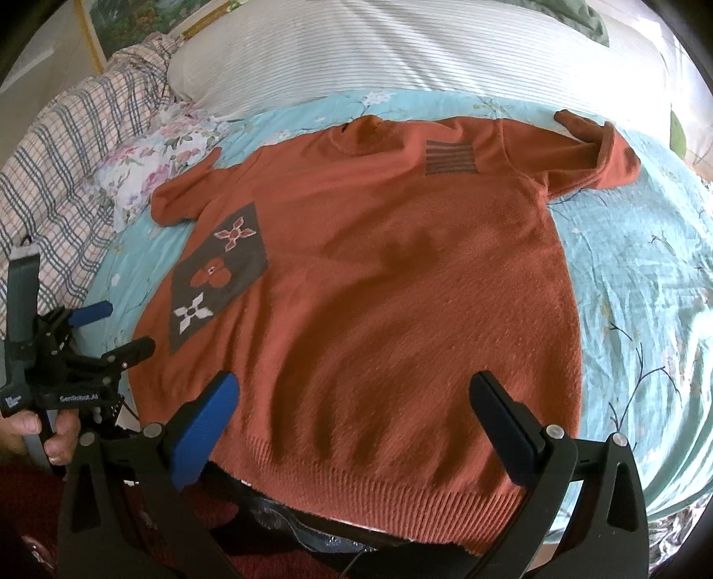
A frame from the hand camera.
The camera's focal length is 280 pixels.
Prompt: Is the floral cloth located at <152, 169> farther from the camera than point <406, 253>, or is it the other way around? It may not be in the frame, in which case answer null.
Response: The floral cloth located at <152, 169>.

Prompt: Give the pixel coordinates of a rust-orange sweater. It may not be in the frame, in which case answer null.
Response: <401, 285>

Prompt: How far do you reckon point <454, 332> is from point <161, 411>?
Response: My estimate is 30.5 cm.

